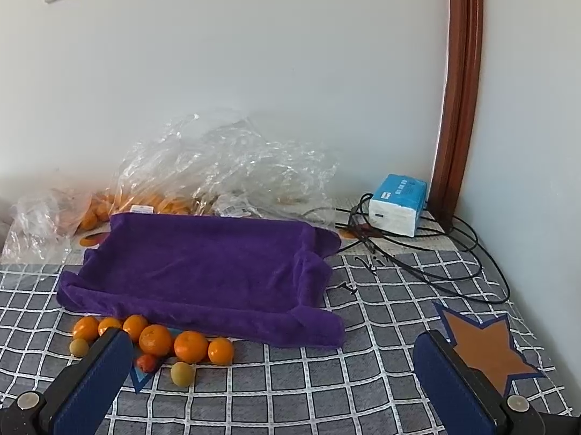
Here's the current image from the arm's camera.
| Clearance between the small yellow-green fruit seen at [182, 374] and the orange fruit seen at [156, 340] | 0.028 m |
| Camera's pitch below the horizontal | 32 deg |
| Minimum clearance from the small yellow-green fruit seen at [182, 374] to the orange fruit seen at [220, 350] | 0.024 m |
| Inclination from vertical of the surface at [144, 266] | 87 deg |
